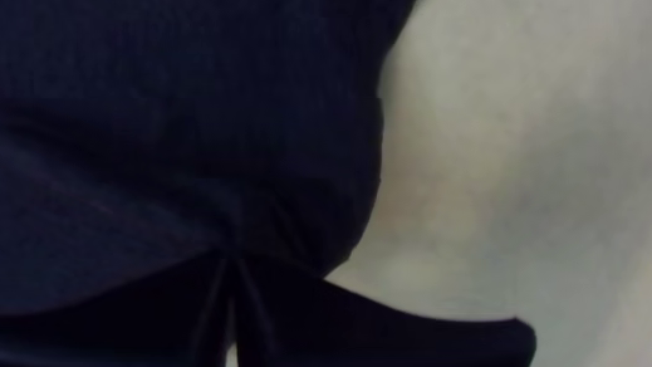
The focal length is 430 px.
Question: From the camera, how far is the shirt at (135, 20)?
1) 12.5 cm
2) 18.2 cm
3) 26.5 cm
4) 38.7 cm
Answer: 1

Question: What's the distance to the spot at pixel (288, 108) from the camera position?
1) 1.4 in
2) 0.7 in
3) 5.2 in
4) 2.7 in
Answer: 3

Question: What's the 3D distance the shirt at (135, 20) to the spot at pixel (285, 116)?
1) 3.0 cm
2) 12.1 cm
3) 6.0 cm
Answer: 3

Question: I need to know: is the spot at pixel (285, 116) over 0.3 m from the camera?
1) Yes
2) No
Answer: 2

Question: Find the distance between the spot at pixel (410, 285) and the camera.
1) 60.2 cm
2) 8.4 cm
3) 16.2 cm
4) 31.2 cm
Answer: 3

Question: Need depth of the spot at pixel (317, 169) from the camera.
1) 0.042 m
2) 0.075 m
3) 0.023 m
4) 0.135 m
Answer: 4

